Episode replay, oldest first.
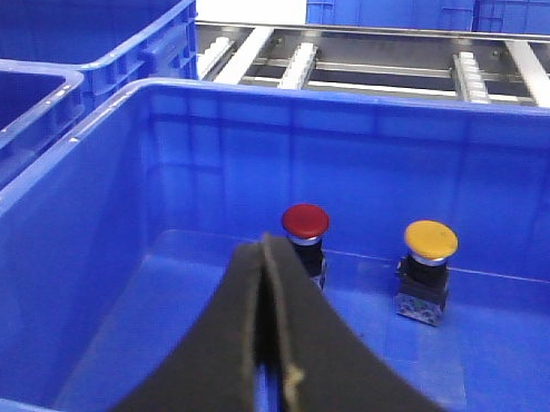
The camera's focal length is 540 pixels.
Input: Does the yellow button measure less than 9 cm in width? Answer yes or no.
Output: Yes.
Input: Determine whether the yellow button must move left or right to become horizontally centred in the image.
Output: Left.
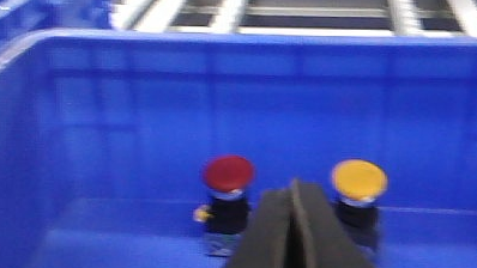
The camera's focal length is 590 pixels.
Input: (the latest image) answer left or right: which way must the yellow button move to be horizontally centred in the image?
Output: Left.
